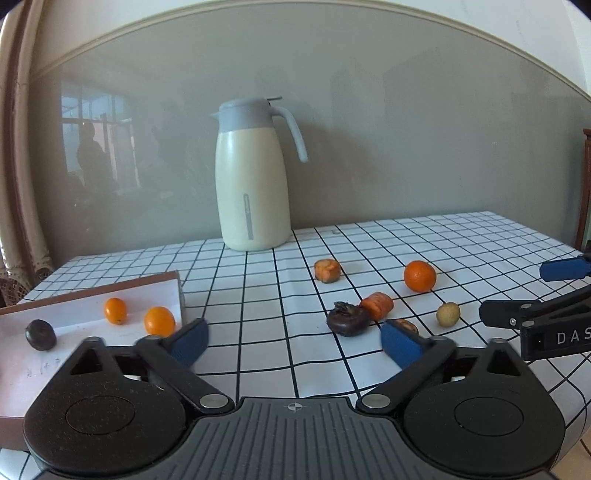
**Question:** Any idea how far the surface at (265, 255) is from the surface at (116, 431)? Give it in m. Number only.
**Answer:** 0.440

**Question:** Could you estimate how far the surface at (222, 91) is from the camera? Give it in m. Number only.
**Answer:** 0.502

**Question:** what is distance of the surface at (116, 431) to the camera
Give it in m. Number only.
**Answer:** 0.042

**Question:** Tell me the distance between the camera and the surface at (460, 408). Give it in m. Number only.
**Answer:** 0.051

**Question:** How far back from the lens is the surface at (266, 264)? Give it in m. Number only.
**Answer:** 0.443

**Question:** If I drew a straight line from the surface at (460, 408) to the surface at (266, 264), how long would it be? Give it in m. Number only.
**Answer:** 0.402

